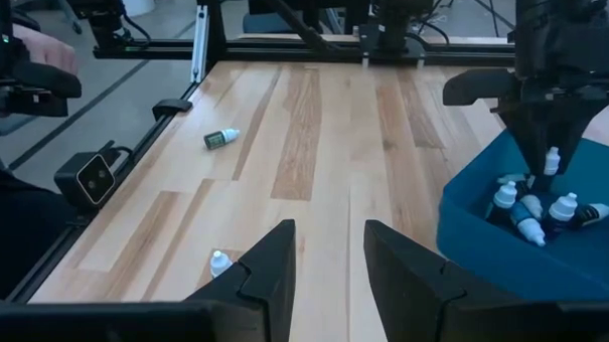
1. In standard pixel coordinates, does the small bottle near 222,137 have a smaller x-coordinate than the white cap near 563,208?
(1) yes
(2) no
1
2. Which side of the small bottle near 222,137 needs a block so the white cap near 563,208 can't slide sideways into it, left or right, from the camera's view?
(1) right
(2) left
1
